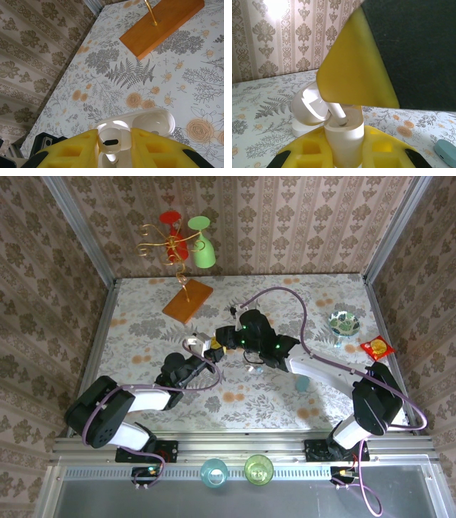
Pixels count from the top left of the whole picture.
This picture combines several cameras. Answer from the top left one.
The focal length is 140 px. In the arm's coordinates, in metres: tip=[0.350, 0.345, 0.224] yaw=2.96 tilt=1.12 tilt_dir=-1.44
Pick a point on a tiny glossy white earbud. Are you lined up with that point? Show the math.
Tiny glossy white earbud: at (111, 138)
Where the gripper would land, going straight down: (114, 136)
Error right in the picture ≈ 0.002 m
Error up in the picture ≈ -0.003 m
Picture right, in the arm's axes = (cos(yaw), sin(yaw)) = (cos(2.96), sin(2.96)) = (-0.984, 0.181)
Picture up, in the arm's axes = (-sin(yaw), cos(yaw)) = (-0.181, -0.984)
Move = error right * picture right + error up * picture up = 0.002 * (-0.984, 0.181) + (-0.003) * (-0.181, -0.984) = (-0.001, 0.003) m
New position = tip + move = (0.350, 0.345) + (-0.001, 0.003) = (0.349, 0.348) m
Length of the move = sqrt((-0.001)^2 + 0.003^2) = 0.003 m
Lined up (within 0.02 m)? 0.003 < 0.02, so yes
